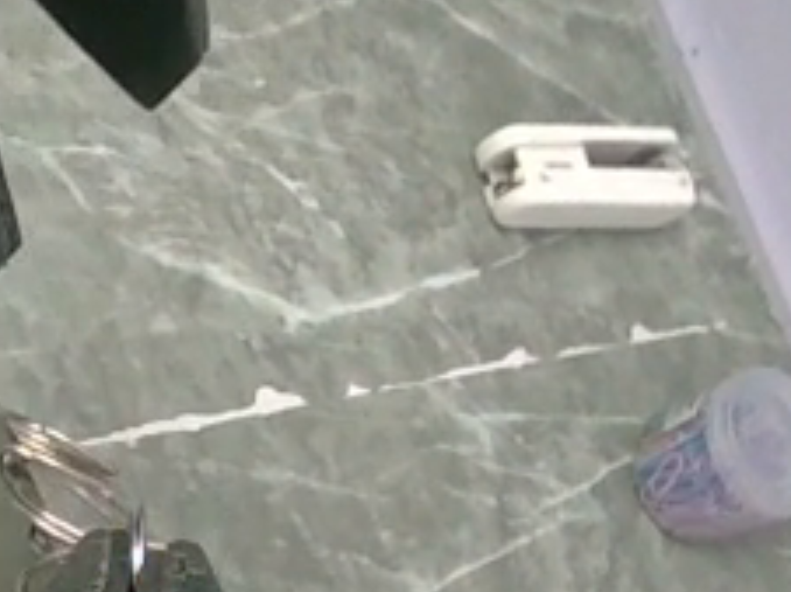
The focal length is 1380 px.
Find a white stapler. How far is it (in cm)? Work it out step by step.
Location: (547, 173)
Endpoints: (586, 124), (586, 225)
Span in the image = 225 - 124 = 101 px
Actual span ≈ 4.3 cm
Depth = focal length * actual span / span in the image = 1380 * 4.3 / 101 = 58.8 cm
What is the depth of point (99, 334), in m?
0.482
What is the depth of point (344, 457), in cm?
50.9
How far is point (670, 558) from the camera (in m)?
0.563
